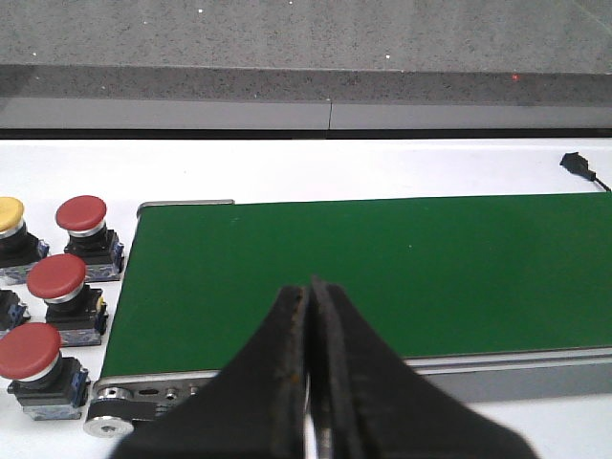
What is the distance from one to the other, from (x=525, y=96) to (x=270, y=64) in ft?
0.990

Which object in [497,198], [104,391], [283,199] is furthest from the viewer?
[283,199]

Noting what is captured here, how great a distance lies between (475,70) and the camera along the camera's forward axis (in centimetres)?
53.0

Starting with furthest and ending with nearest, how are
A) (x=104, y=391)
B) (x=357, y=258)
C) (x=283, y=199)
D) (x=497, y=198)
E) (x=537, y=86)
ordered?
(x=537, y=86)
(x=283, y=199)
(x=497, y=198)
(x=357, y=258)
(x=104, y=391)

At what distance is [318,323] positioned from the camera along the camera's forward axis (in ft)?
0.339

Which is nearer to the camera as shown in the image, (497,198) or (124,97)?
(497,198)

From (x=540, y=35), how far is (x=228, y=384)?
668mm

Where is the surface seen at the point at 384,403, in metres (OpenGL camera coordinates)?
(0.010, -0.026, -0.063)

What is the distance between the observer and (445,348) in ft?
1.010

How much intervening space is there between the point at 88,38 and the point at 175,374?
0.425 metres

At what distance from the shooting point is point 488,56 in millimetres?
554

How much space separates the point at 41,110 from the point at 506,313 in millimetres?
526

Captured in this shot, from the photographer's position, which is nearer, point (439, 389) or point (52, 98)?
point (439, 389)

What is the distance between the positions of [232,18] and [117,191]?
0.883ft

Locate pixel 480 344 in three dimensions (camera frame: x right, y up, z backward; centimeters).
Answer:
(11.4, -9.0, -31.1)

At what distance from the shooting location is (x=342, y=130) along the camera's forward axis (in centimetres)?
59.2

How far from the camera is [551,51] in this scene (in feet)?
1.881

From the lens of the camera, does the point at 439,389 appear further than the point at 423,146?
No

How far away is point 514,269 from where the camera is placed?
358 mm

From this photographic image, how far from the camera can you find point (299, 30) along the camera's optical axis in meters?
0.589

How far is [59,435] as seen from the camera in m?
0.326

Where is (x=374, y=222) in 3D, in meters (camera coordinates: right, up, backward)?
(0.056, -0.012, -0.388)

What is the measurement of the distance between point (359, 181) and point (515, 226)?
7.31 inches
